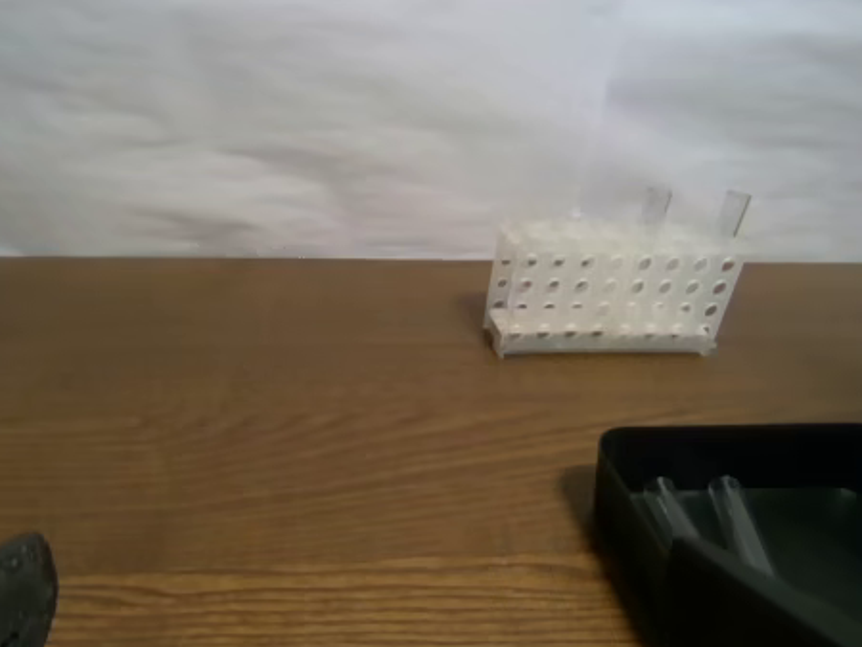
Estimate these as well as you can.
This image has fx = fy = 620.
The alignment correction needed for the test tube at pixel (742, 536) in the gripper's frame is 7.7 inches right and 6.4 inches down.
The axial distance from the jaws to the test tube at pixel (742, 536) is 7.5 inches.
